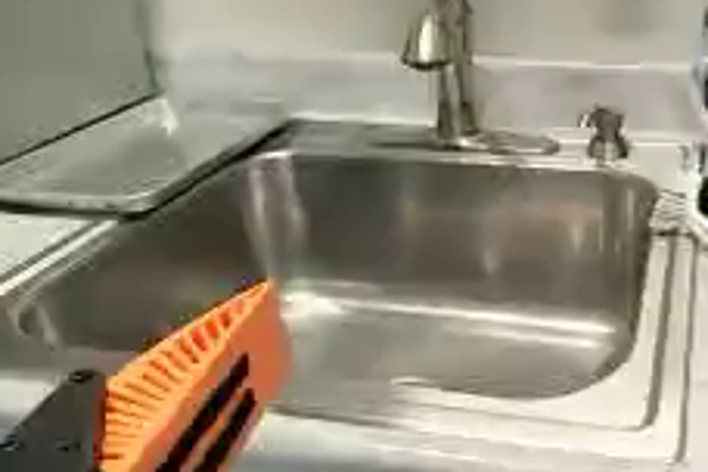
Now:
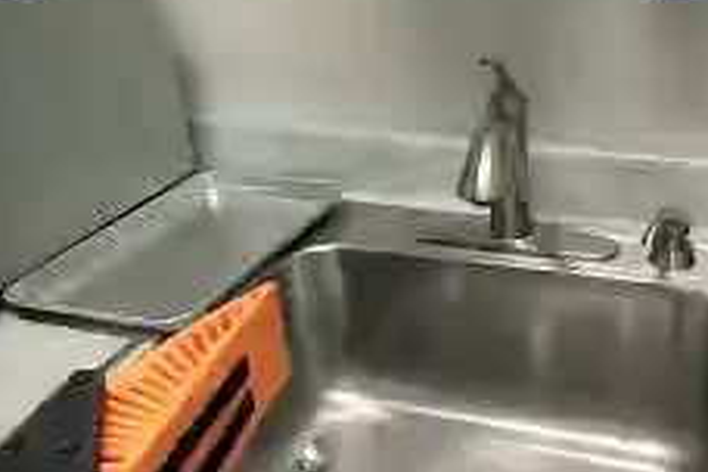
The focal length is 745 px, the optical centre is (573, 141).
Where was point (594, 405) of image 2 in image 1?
[538, 289]
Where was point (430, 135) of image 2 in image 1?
[378, 53]
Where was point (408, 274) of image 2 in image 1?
[360, 175]
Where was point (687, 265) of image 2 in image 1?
[622, 155]
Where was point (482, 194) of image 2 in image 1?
[425, 57]
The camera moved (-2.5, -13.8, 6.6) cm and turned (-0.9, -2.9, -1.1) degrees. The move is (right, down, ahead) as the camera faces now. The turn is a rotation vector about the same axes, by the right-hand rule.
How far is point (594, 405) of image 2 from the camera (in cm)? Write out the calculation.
Match in image 1: (538, 289)
Lens distortion: small
Without the rotation = (538, 289) rotated by (0.9, 2.9, 1.1) degrees = (573, 276)
Disparity in y = 276 - 405 = -129 px
Pixels from centre = 276 - 141 = 135 px
Depth = (focal length × move down - pixels from centre × move ahead) / disparity = (745 × (-13.8) - 135 × 6.6) / (-129) = (-10281 - 891) / (-129) = -11172 / (-129) = 86.6 cm
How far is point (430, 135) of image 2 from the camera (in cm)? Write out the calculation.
Match in image 1: (378, 53)
Lens distortion: small
Without the rotation = (378, 53) rotated by (0.9, 2.9, 1.1) degrees = (419, 39)
Disparity in y = 39 - 135 = -96 px
Pixels from centre = 39 - 141 = -102 px
Depth = (focal length × move down - pixels from centre × move ahead) / disparity = (745 × (-13.8) - (-102) × 6.6) / (-96) = (-10281 - (-673.2)) / (-96) = -9607.8 / (-96) = 100.1 cm
